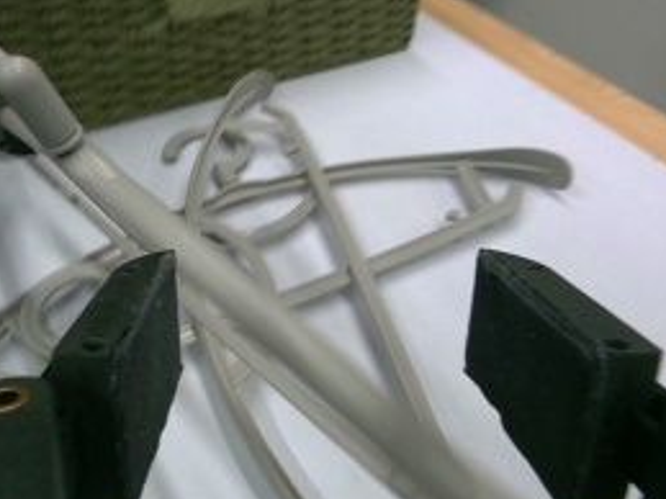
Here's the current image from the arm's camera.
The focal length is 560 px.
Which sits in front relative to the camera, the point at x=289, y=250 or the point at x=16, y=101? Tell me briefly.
It's the point at x=16, y=101.

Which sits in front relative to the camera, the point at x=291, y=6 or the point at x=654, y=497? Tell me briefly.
It's the point at x=654, y=497.

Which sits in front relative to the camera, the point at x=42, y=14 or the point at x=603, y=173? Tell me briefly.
It's the point at x=42, y=14.

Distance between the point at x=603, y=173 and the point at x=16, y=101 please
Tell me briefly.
Roughly 387 mm in a straight line.

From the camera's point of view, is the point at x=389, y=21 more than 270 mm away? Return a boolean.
true

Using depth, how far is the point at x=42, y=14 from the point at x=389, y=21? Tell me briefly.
287 mm or so.

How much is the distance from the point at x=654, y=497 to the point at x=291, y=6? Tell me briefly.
roughly 437 mm

